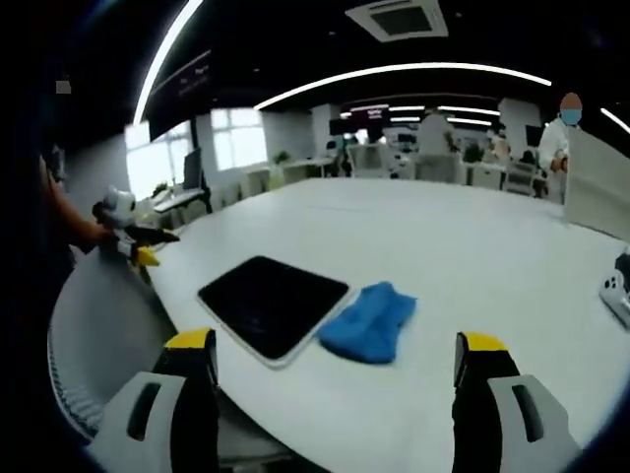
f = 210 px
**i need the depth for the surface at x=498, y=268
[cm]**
28.2 centimetres

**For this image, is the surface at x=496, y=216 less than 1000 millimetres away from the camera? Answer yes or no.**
yes

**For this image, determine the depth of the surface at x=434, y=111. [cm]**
185.8 centimetres

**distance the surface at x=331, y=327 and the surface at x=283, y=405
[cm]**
10.0 centimetres

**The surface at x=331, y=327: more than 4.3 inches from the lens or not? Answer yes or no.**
yes

